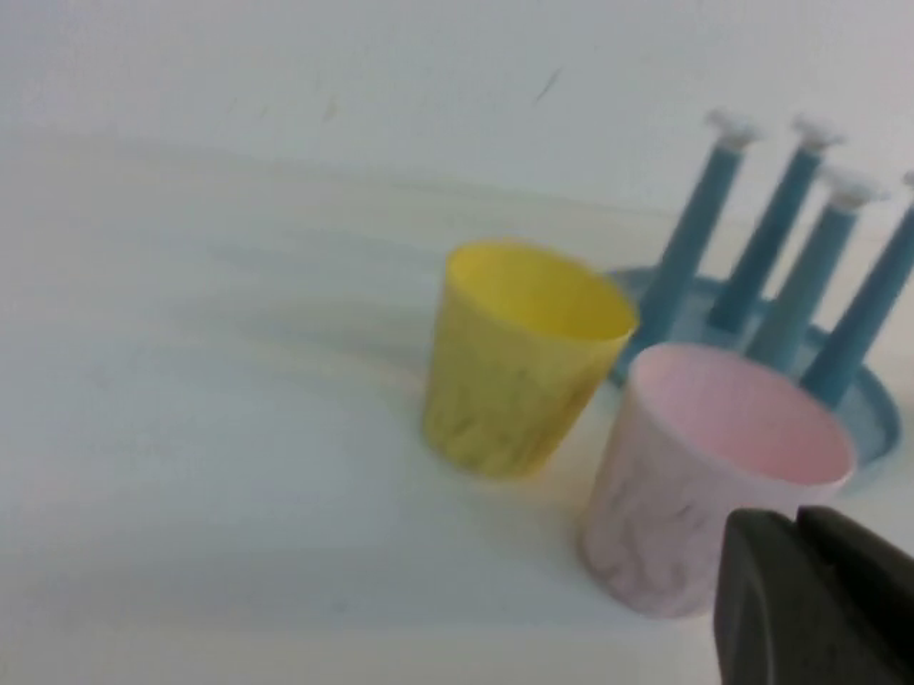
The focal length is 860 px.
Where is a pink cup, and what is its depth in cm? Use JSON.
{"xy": [716, 435], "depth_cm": 33.4}
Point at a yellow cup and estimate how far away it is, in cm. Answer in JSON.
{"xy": [493, 353], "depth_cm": 31.8}
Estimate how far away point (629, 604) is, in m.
0.320
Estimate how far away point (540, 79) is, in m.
0.579
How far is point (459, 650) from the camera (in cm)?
29.1
